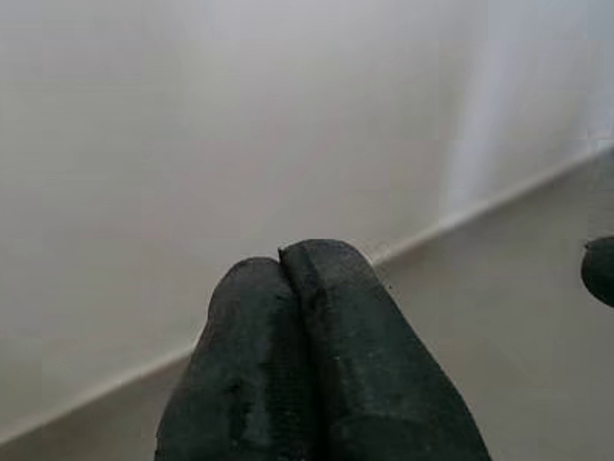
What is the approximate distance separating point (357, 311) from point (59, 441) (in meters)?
0.950

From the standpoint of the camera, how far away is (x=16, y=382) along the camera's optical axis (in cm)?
86.4

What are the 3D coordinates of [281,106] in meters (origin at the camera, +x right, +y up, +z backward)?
(-0.037, 0.173, -0.872)

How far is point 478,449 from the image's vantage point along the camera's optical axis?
2.60 inches

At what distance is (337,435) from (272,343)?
0.040 ft

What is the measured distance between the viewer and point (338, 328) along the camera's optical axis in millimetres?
73

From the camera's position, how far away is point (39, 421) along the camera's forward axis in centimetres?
91.6

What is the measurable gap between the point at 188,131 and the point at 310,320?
2.488 feet

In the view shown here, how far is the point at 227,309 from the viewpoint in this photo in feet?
0.254

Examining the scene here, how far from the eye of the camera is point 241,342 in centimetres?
7.0

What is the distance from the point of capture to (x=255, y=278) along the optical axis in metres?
0.085

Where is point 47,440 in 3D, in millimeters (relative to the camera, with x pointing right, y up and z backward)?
(-382, -309, -898)

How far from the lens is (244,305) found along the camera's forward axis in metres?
0.077

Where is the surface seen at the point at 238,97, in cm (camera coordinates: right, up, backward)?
(-9.2, 17.6, -82.2)

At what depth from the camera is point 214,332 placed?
74 mm
